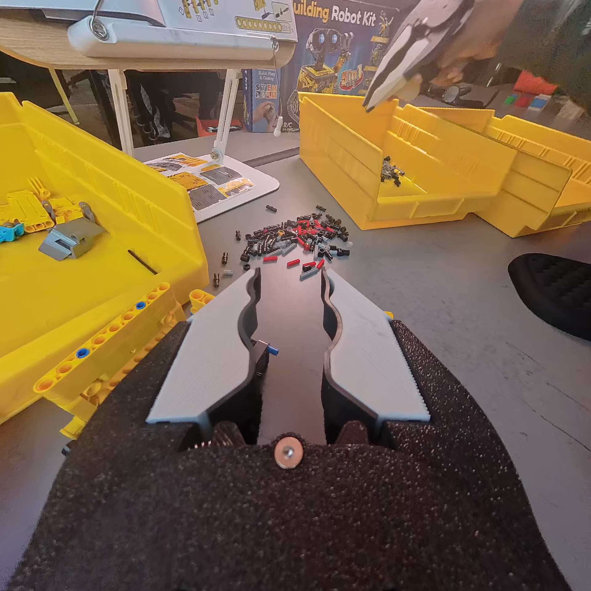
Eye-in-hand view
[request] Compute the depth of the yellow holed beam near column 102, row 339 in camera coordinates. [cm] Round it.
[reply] 12 cm
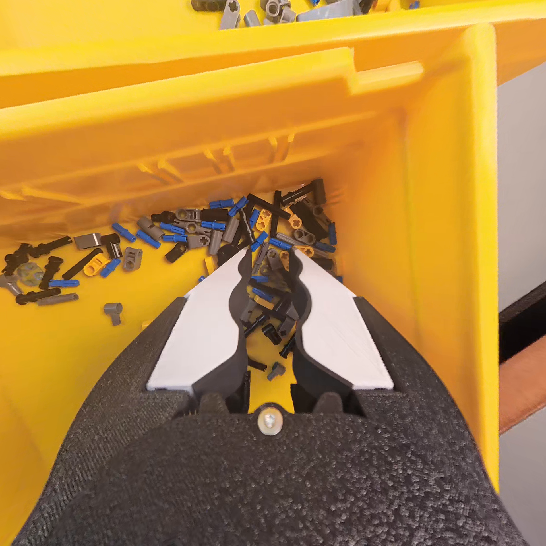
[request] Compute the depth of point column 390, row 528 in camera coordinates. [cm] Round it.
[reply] 4 cm
